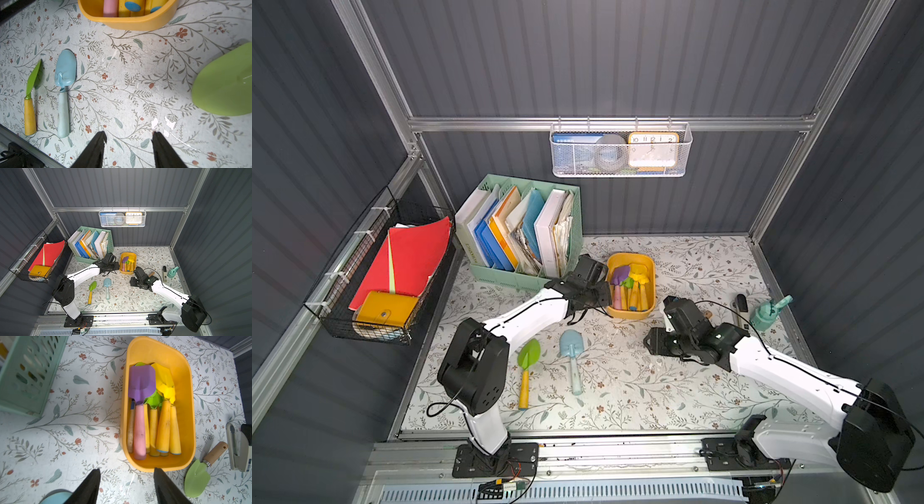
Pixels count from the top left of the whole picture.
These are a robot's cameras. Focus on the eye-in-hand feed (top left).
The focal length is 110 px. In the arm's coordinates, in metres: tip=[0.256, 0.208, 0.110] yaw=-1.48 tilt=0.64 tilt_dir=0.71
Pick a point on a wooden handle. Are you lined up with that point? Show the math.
Wooden handle: pixel (30, 118)
Where the gripper would land, going straight down: (153, 110)
Gap right in the image: about -0.353 m
Gap up in the image: about -0.053 m
Image right, in the arm's axes = (cos(yaw), sin(yaw)) = (cos(-1.48), sin(-1.48)) = (0.091, -0.996)
Image up, in the arm's axes = (-sin(yaw), cos(yaw)) = (0.996, 0.091)
Move = gap right * image right + gap up * image up = -0.353 * (0.091, -0.996) + (-0.053) * (0.996, 0.091) = (-0.085, 0.347) m
Target = tip + move = (0.256, 0.208) + (-0.085, 0.347) = (0.171, 0.555) m
Length of the move = sqrt((-0.085)^2 + 0.347^2) = 0.357 m
Lined up (within 0.02 m)? 0.357 >= 0.02, so no
